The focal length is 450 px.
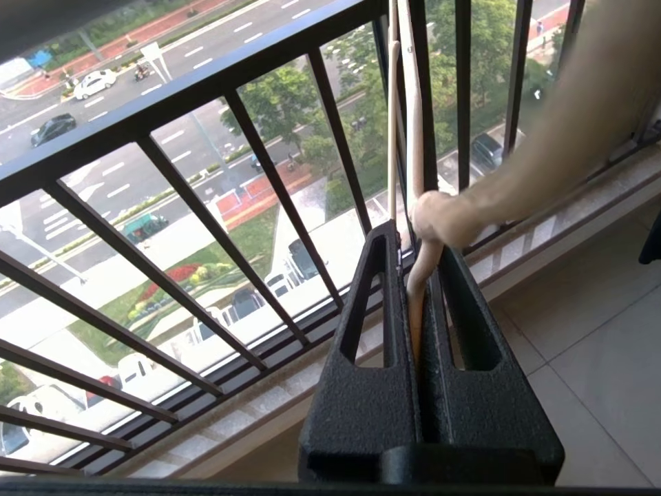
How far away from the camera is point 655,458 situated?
101.2cm

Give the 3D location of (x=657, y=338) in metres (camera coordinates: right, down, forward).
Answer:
(0.898, 0.249, 1.134)

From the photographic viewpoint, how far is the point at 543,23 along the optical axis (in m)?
0.767

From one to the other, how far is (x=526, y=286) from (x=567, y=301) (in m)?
0.121

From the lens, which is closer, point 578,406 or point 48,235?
point 48,235

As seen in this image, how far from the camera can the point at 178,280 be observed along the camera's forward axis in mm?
809

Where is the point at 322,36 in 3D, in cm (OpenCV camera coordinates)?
(-0.8, -26.2, 55.7)

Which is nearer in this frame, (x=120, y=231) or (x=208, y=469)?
(x=120, y=231)

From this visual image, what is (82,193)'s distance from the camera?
614mm

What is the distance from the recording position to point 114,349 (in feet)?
2.875

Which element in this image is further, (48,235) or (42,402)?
(42,402)

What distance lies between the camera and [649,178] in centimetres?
115.4

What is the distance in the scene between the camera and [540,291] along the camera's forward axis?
4.102 ft

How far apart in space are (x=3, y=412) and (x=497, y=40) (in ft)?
3.547

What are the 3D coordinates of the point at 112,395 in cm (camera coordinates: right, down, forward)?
(-43.0, 29.4, 91.7)

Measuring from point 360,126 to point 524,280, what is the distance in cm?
79.3

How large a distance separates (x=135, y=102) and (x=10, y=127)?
5.91 inches

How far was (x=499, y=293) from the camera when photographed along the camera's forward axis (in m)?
1.234

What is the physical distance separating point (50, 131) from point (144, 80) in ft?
0.426

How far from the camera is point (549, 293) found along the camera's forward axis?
4.083 ft

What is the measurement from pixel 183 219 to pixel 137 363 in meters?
0.385
